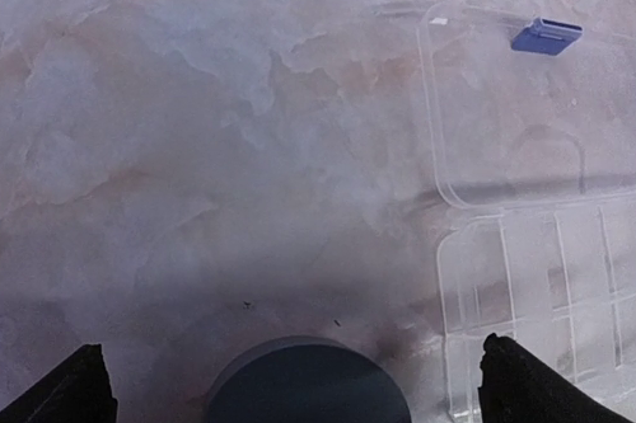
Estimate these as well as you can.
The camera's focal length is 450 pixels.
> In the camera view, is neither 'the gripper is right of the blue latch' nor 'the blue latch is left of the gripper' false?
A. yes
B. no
B
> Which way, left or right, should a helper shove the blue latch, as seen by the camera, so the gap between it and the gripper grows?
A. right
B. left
A
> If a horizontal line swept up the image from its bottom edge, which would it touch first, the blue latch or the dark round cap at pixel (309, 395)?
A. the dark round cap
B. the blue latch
A
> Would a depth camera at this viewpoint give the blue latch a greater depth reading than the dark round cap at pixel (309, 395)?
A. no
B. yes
B
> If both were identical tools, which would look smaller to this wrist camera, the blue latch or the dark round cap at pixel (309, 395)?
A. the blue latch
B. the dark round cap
A
